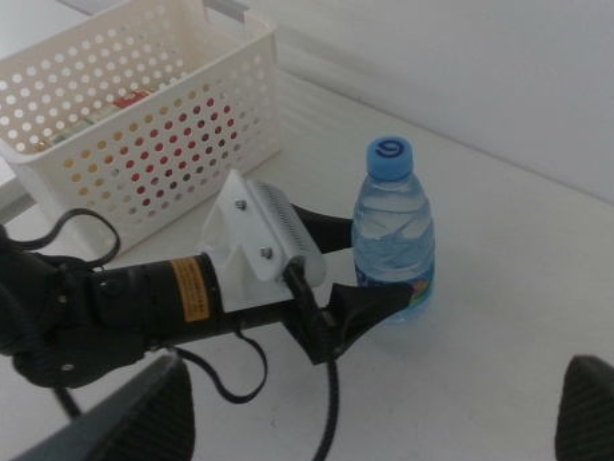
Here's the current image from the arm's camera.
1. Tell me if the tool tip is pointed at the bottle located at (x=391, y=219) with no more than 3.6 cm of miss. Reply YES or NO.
NO.
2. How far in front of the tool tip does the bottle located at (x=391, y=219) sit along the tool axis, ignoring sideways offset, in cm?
29.7 cm.
